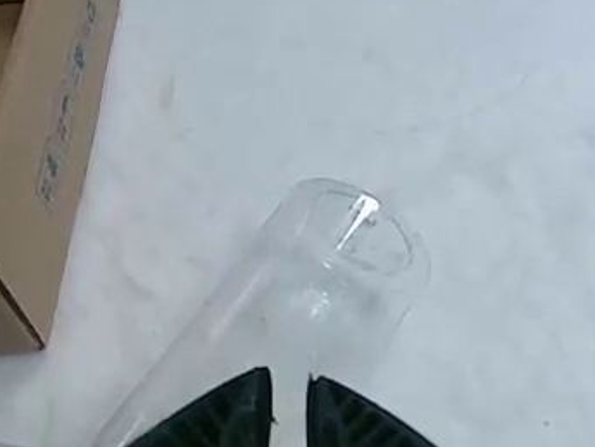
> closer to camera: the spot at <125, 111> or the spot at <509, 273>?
The spot at <509, 273>
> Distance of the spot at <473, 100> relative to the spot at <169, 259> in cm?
11.8 centimeters
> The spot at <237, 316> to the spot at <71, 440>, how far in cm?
5.5 centimeters
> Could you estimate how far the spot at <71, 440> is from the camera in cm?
20.3 centimeters
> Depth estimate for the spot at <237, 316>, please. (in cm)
22.1 centimeters
